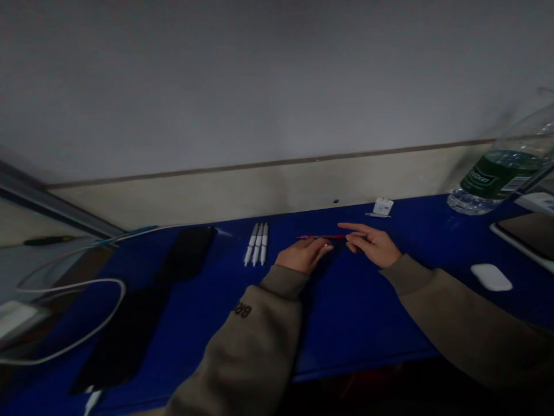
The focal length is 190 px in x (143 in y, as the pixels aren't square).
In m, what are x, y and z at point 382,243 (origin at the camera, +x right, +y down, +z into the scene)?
(0.181, 0.081, 0.293)

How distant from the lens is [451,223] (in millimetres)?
413

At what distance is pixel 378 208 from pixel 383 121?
0.821ft

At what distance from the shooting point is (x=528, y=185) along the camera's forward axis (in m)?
0.39

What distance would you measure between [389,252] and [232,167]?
1.221 ft

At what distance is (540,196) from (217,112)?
31.47 inches

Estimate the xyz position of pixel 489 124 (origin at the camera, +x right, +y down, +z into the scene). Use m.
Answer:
(0.420, -0.224, 0.289)

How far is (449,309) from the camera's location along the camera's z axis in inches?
8.32

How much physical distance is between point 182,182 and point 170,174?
6.0 centimetres

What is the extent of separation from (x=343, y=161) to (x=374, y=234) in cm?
21.4

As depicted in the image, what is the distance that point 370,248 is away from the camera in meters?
0.29

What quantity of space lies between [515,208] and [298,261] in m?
0.59

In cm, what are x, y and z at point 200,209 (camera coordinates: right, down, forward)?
(-18.7, 0.5, 54.6)

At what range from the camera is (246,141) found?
0.40 metres

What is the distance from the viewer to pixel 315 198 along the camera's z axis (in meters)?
0.47

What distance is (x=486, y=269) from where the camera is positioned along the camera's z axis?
259mm

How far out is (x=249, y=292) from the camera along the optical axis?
306 millimetres

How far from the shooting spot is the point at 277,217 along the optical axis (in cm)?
55.2
